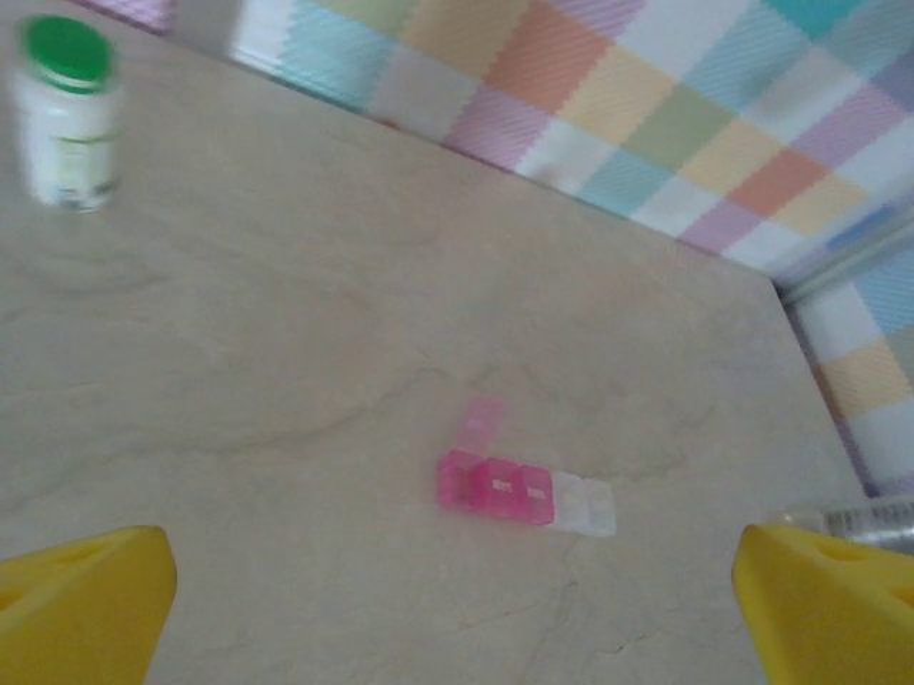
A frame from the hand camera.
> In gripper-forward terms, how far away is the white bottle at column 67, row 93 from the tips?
245mm
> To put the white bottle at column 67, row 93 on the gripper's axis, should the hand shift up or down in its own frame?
up
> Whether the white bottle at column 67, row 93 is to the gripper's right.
no
